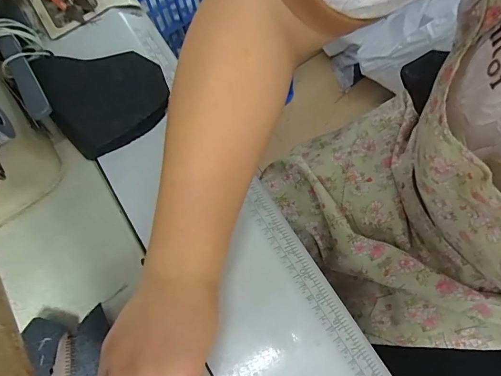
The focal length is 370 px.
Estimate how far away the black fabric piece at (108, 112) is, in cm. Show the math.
Edges: (42, 91), (169, 91)
Actual size ~ 12.4 cm
Size in the image = 169 - 42 = 127 px
Depth = focal length * actual size / size in the image = 370 * 12.4 / 127 = 36.1 cm
